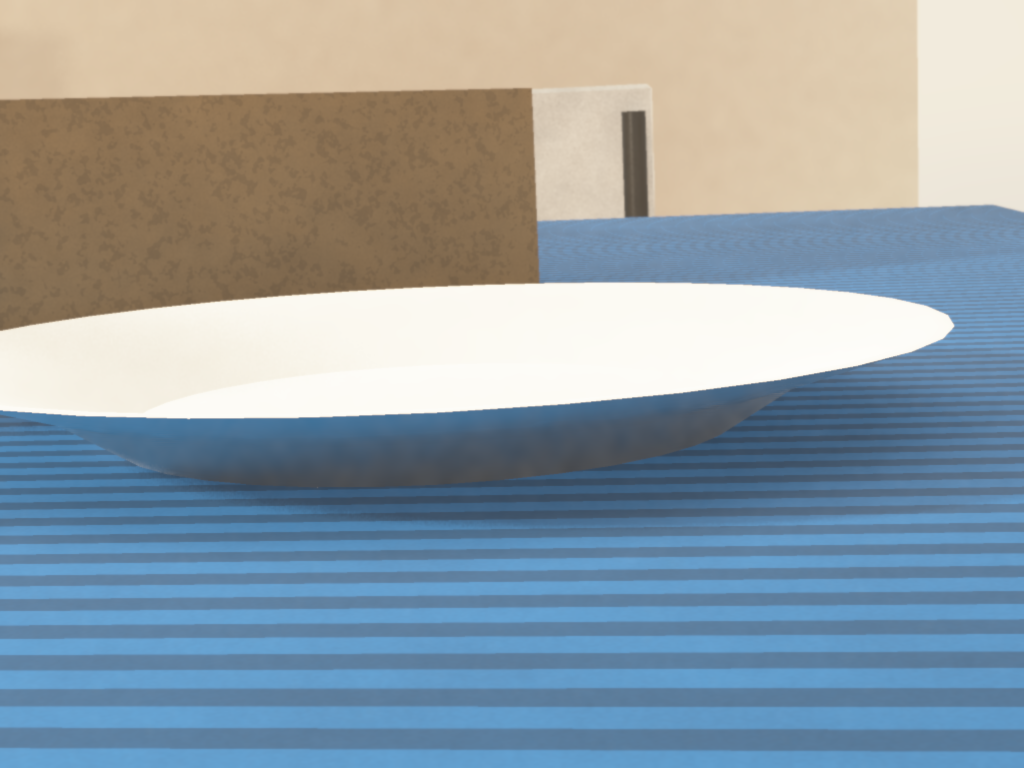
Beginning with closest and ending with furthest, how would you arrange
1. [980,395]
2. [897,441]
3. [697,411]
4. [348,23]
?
1. [697,411]
2. [897,441]
3. [980,395]
4. [348,23]

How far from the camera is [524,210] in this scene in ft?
1.98

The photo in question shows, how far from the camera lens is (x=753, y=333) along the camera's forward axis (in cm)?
36.0

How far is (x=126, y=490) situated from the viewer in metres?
0.28

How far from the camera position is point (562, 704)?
0.16 m

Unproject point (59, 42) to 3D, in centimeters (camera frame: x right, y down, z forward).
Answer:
(-110.5, -83.4, 399.4)

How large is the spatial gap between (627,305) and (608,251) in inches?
16.43

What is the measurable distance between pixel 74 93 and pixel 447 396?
3907 mm

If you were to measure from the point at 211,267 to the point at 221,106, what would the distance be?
0.05 meters

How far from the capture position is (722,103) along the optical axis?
5263mm

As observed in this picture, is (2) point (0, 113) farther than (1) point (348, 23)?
No

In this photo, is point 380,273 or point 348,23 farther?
point 348,23

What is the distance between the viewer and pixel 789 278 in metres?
0.62

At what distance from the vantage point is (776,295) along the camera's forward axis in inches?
14.98

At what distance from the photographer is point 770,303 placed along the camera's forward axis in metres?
0.38

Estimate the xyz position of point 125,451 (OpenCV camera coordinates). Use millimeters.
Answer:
(-66, 12, 281)

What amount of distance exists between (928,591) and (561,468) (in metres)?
0.09
